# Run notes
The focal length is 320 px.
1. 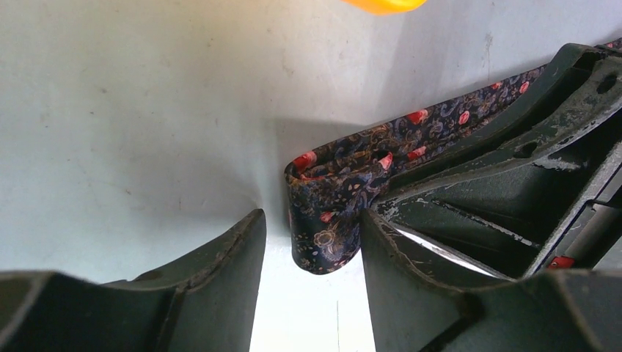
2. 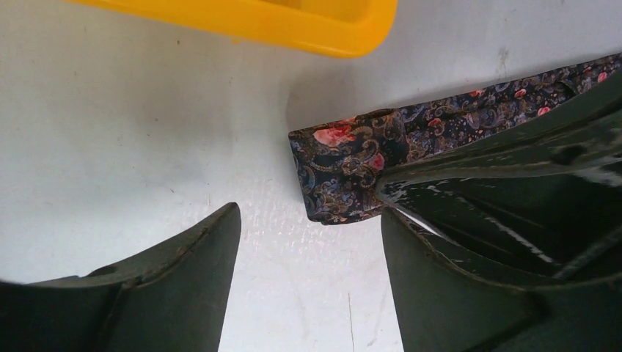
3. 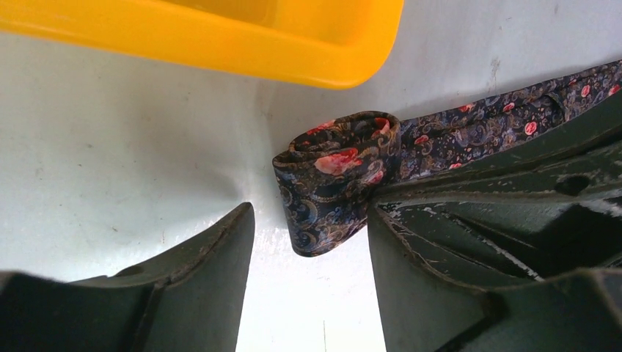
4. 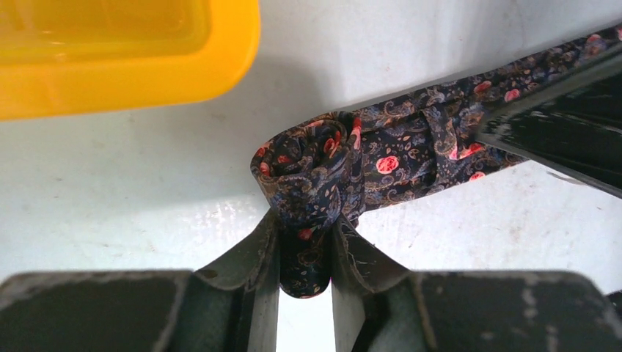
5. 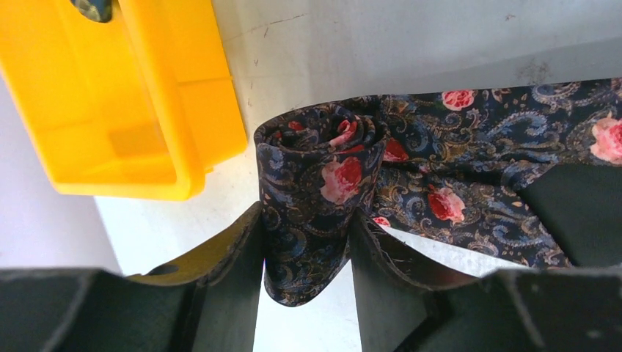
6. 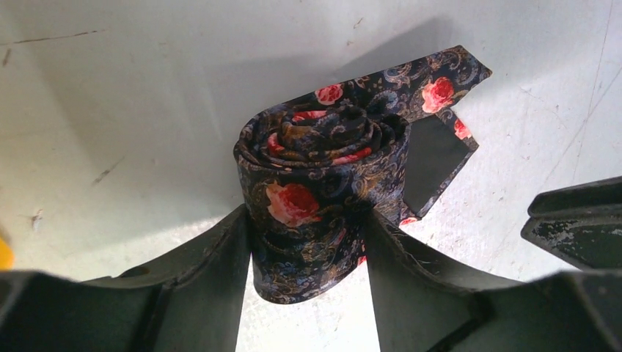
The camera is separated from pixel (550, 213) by 0.122 m.
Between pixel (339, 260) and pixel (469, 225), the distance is 0.132 m.
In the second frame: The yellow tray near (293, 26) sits 0.103 m from the camera.
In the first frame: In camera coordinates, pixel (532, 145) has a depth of 0.131 m.
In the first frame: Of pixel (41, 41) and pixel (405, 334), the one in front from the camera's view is pixel (405, 334).
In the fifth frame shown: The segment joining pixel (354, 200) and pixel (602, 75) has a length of 0.098 m.
